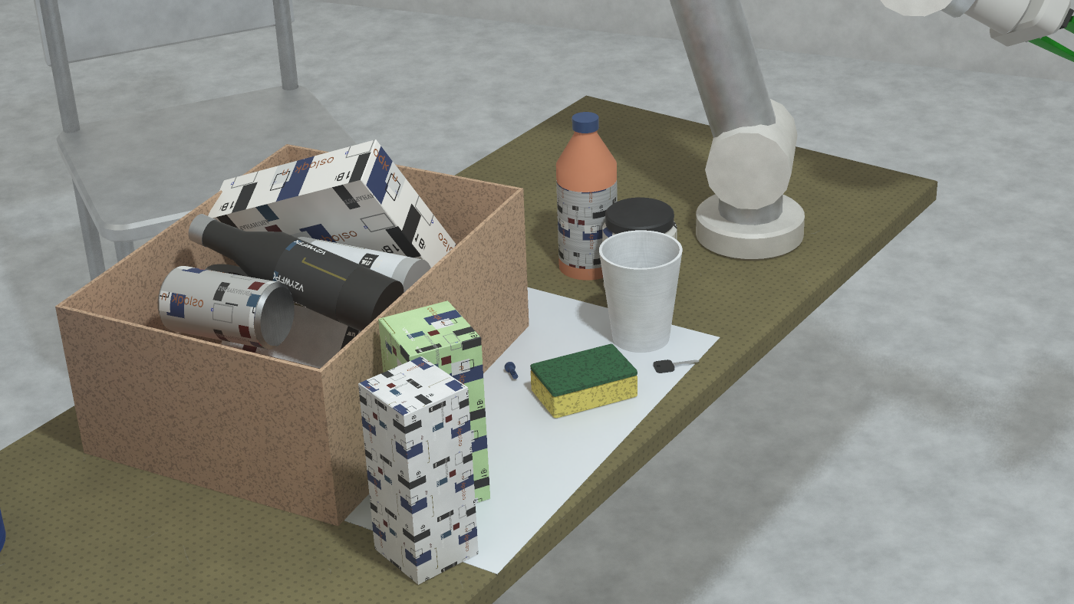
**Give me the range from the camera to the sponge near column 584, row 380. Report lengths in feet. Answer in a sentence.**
The camera is separated from the sponge near column 584, row 380 by 5.8 ft.

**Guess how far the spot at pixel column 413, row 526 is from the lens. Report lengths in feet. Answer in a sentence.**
The spot at pixel column 413, row 526 sits 5.0 ft from the camera.

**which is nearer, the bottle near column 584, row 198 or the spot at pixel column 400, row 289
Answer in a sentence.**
Comparing the bottle near column 584, row 198 with the spot at pixel column 400, row 289, the nearer to the camera is the spot at pixel column 400, row 289.

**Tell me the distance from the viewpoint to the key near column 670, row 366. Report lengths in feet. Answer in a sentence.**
The key near column 670, row 366 sits 6.0 ft from the camera.

